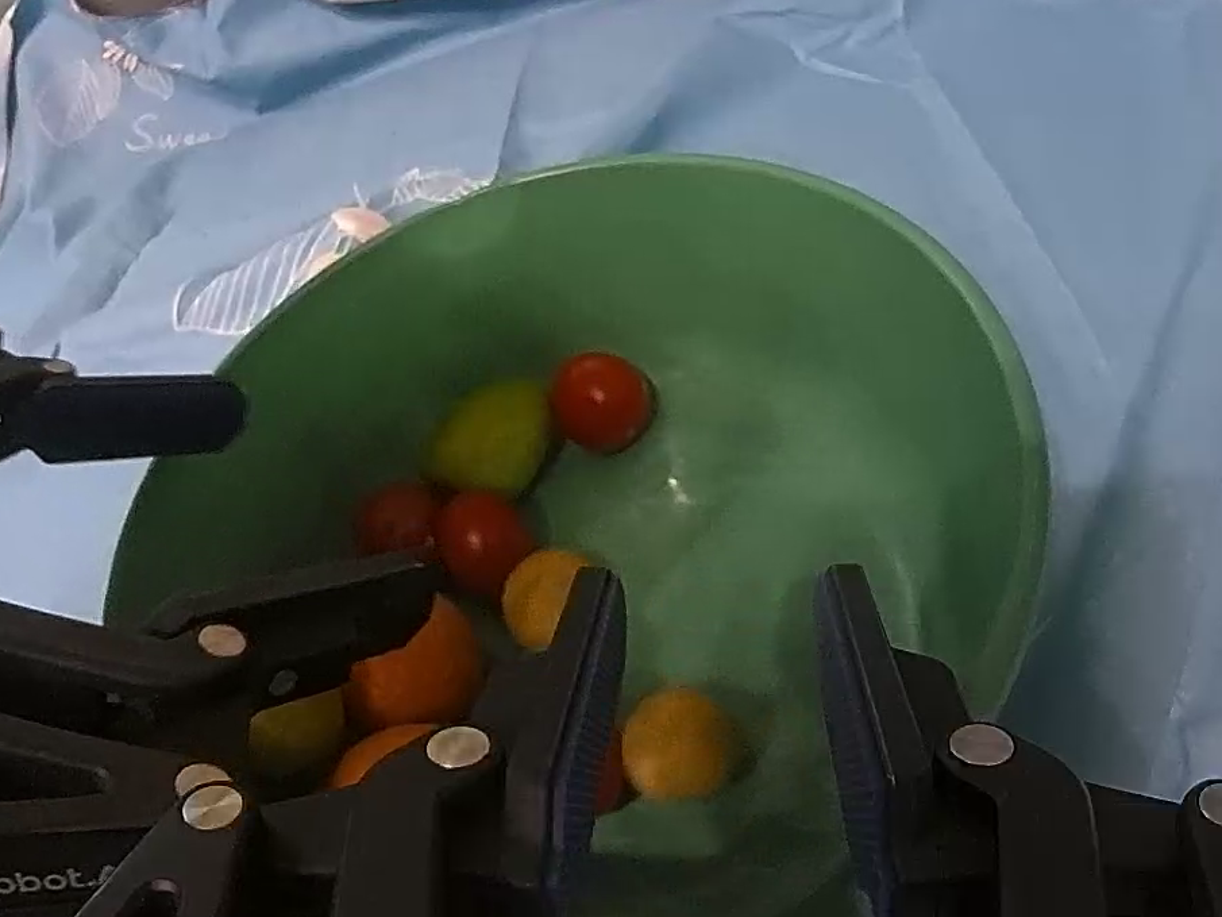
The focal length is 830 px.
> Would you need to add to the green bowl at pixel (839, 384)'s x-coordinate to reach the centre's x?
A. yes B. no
B
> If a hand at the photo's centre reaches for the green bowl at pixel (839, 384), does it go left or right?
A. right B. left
A
